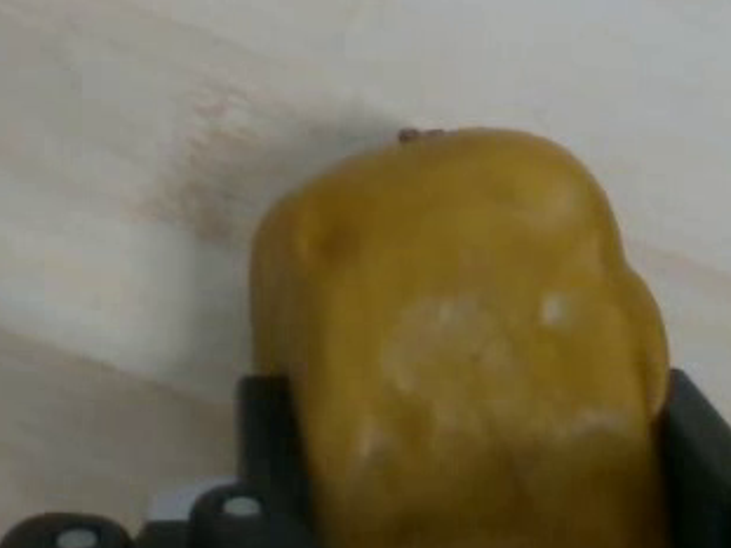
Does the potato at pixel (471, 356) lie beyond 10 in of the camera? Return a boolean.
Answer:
False
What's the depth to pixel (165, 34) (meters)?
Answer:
Approx. 0.224 m.
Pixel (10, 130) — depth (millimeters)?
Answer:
Approx. 215 mm.
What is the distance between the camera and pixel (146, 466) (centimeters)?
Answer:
Approx. 21.5 cm.
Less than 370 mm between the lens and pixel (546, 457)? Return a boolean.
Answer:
True
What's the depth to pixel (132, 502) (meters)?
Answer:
Approx. 0.213 m.
